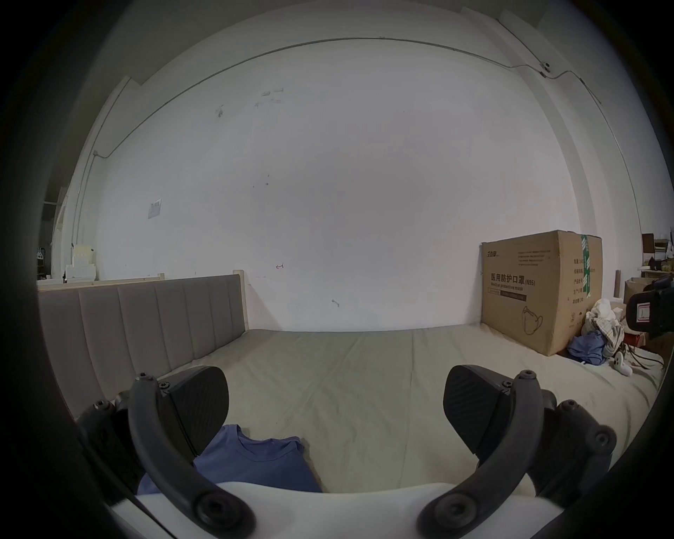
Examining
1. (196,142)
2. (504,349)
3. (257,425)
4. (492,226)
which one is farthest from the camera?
(196,142)

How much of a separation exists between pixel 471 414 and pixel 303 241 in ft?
3.803

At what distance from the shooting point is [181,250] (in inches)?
50.17

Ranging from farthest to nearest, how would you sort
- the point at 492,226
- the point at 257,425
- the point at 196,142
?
1. the point at 196,142
2. the point at 492,226
3. the point at 257,425

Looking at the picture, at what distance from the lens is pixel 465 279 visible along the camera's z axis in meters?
1.056

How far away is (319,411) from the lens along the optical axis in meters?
0.433

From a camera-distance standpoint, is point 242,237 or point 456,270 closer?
point 456,270

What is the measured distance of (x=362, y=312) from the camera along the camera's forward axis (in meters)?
1.131

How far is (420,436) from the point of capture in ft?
1.016

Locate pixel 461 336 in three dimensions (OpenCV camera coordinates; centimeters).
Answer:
(62.6, 33.7, 84.8)

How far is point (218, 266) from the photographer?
4.044ft

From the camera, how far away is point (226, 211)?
1.220 m

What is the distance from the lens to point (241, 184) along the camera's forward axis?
3.948 feet

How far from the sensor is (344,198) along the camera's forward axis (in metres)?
1.128

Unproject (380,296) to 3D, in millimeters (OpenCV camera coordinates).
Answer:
(243, 152, 1118)

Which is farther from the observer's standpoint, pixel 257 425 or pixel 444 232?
pixel 444 232

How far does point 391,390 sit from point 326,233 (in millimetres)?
885

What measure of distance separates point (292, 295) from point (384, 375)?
0.745 m

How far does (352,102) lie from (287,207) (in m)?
0.923

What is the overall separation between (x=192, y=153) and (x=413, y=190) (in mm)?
1851

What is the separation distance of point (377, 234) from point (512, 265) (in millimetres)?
767

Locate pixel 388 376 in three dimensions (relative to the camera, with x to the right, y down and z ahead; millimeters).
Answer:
(171, 358, 594)

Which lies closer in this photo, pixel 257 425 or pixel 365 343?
pixel 257 425
